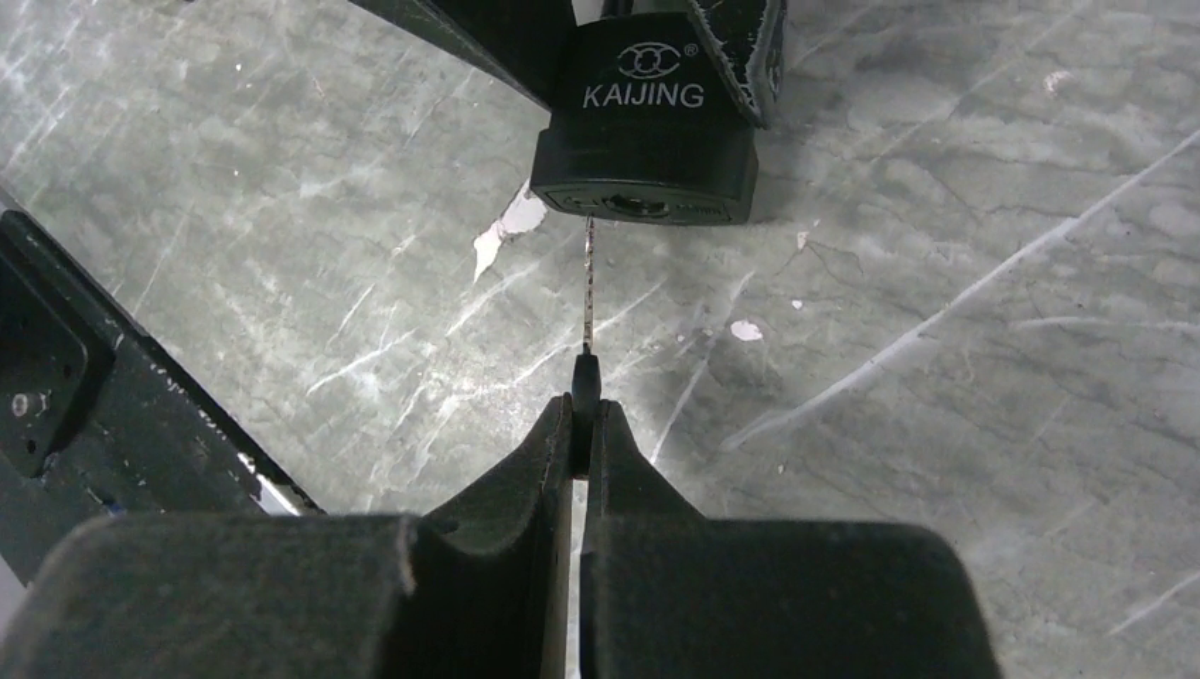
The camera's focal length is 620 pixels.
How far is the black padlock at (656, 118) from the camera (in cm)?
15.9
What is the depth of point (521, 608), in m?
0.052
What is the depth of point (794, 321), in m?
0.164
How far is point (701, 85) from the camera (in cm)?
14.7
